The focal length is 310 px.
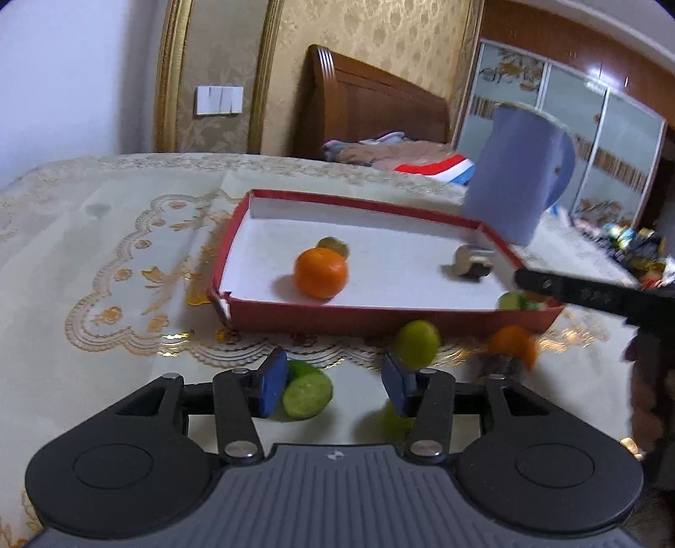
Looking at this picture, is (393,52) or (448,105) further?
(448,105)

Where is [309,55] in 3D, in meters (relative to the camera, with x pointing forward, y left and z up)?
(1.024, 0.099, 0.892)

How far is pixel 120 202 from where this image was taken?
1.122 feet

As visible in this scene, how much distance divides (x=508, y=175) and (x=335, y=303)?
0.379 m

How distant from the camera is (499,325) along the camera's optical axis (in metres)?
0.246

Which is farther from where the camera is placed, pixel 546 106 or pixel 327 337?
pixel 546 106

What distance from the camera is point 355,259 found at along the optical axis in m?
0.319

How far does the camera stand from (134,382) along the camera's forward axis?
0.513 feet

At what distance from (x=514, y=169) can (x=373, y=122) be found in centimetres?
117.3

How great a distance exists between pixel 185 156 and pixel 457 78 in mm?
2826

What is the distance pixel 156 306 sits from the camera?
212 millimetres

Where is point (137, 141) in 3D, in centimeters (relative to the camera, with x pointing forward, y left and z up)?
(73.3, 58.0, 40.7)

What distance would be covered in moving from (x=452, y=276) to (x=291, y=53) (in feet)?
3.611

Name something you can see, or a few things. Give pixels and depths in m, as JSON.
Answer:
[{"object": "red box", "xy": [236, 227], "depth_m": 0.286}, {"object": "tablecloth", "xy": [126, 261], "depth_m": 0.246}, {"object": "green fruit", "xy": [307, 394], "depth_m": 0.160}]

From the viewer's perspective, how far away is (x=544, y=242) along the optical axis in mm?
522

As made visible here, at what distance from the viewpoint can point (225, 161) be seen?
53.7 centimetres

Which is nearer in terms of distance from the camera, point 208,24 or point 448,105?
point 208,24

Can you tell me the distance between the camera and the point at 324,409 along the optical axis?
17.5cm
